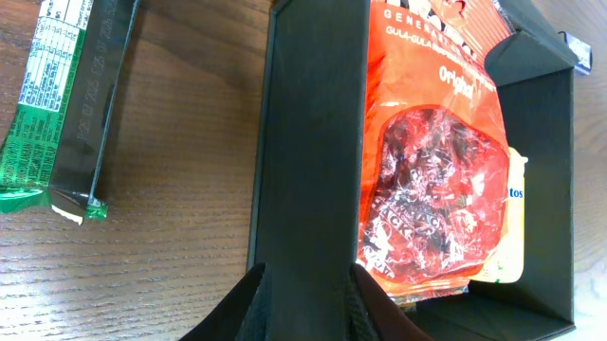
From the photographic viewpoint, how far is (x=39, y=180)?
108mm

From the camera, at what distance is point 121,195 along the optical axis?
0.450 feet

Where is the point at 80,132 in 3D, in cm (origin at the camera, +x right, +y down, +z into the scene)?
(-8.5, -1.5, 11.4)

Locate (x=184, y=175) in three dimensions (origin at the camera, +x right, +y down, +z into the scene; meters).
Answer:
(-0.060, 0.002, 0.152)

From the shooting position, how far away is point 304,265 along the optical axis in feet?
0.392

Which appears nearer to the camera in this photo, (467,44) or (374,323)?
(374,323)

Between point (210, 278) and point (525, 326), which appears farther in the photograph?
point (525, 326)

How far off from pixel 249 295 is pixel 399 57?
10.0 cm

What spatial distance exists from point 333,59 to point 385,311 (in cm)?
9.2

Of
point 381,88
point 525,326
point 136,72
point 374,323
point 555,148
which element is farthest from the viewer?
point 555,148

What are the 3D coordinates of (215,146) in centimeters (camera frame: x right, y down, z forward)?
(-4.7, -1.3, 16.0)

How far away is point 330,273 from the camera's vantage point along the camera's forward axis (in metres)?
0.105

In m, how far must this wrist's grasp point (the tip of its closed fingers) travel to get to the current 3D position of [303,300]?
0.027

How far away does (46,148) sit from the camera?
0.358 ft

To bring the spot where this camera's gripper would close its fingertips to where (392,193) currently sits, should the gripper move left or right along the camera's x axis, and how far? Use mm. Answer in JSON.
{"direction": "right", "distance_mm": 36}

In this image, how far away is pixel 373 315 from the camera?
63 mm

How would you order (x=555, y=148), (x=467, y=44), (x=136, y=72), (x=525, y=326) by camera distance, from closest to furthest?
1. (x=136, y=72)
2. (x=467, y=44)
3. (x=525, y=326)
4. (x=555, y=148)

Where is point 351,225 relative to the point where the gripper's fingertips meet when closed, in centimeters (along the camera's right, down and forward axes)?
(1.5, -1.6, 0.3)

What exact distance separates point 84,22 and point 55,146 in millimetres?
48

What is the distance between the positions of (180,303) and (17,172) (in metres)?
0.086

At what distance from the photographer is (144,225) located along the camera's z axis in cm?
14.2

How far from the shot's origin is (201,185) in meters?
0.156

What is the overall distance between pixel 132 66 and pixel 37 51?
0.120ft

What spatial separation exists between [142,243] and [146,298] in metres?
0.026

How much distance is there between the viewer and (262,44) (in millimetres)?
176

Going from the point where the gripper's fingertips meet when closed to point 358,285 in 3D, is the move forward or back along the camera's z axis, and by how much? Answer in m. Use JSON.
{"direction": "back", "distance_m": 0.019}

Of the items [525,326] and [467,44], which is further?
[525,326]
